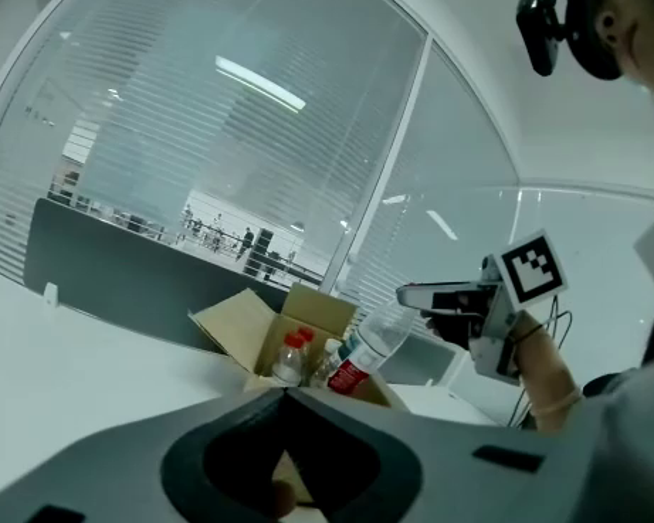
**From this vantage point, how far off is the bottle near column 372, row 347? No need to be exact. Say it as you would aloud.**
two hundred seventy-nine millimetres

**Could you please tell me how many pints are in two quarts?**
Four pints

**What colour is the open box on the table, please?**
The open box is brown.

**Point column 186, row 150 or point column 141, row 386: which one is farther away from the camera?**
point column 186, row 150

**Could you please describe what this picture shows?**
A tilted wide-angle view of a bright office with glass walls and blinds, where a person holds a gripper device with a black-and-white marker beside an open box of bottles on a white table.

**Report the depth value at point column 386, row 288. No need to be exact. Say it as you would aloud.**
eight hundred twenty-one millimetres

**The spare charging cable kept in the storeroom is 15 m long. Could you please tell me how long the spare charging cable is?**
15 m

